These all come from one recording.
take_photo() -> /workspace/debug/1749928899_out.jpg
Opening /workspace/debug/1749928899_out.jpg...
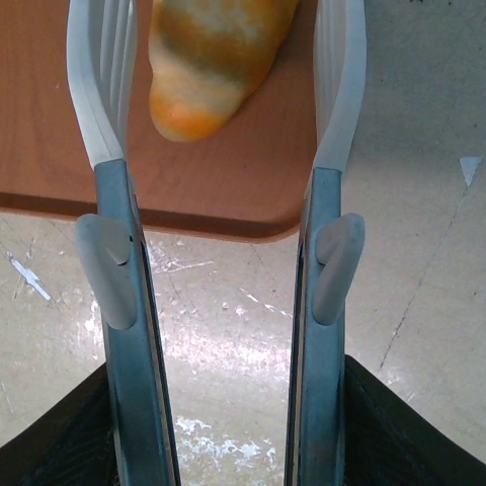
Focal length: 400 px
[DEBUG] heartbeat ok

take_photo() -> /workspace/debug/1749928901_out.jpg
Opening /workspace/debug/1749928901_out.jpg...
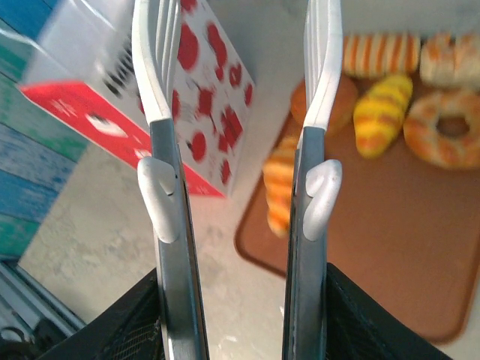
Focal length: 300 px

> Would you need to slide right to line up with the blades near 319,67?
yes
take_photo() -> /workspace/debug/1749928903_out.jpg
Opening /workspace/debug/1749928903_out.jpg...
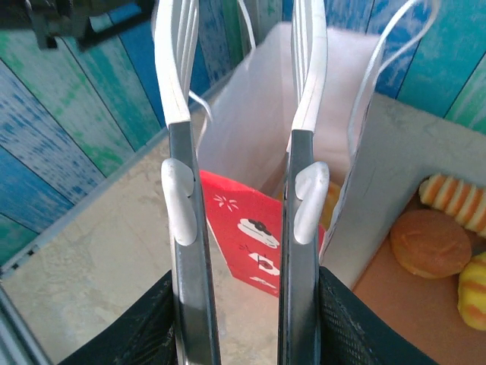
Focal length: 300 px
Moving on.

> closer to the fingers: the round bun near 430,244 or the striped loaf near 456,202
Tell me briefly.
The answer is the round bun.
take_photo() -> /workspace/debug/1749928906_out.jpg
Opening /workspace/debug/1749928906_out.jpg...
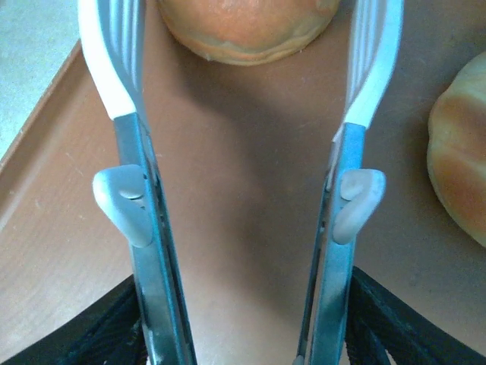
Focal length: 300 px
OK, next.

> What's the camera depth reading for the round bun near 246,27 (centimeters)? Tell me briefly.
Looks like 11.8 centimeters.
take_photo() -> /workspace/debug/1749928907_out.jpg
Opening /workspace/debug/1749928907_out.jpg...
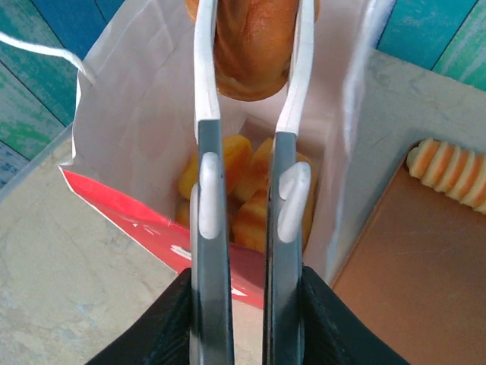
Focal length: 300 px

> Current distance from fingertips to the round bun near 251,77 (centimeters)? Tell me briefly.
The round bun near 251,77 is 7.8 centimeters away.
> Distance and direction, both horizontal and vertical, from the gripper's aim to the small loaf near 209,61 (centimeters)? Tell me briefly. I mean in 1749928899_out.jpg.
Adjust 0.9 centimeters left and 6.3 centimeters up.
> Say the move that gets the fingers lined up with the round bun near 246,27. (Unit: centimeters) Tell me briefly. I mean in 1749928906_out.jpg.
0.1 centimeters left and 7.2 centimeters up.
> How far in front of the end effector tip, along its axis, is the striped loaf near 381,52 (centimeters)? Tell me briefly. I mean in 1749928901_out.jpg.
Looks like 36.4 centimeters.
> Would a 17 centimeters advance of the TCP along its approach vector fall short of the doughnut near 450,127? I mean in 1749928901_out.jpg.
yes
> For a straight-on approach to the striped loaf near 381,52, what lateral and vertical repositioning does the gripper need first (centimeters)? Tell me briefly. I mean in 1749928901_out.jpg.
Shift it 18.6 centimeters right and 4.0 centimeters up.
